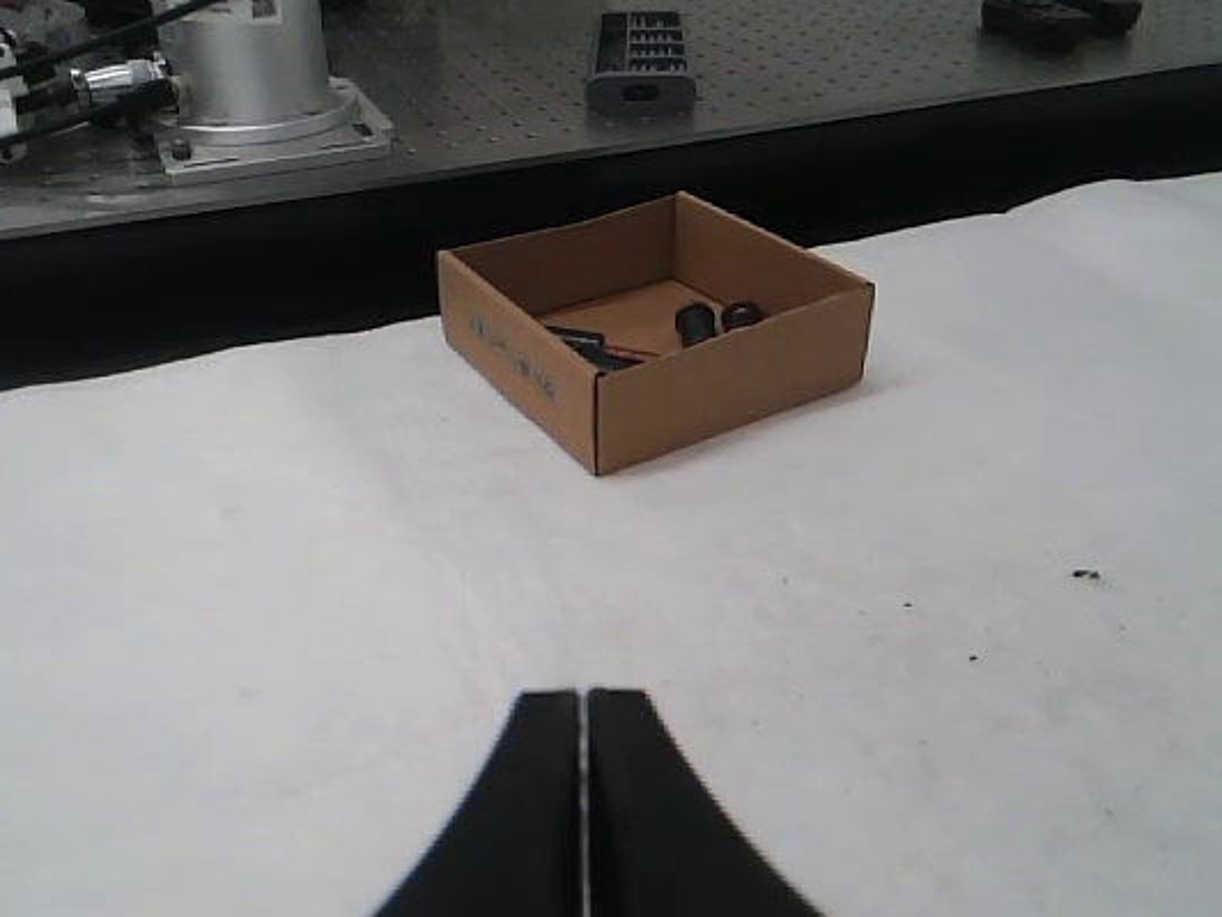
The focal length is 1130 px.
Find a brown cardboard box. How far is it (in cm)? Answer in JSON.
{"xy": [619, 274], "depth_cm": 61.5}
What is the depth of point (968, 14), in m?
0.90
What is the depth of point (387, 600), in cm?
41.3
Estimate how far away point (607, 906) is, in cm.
9.8
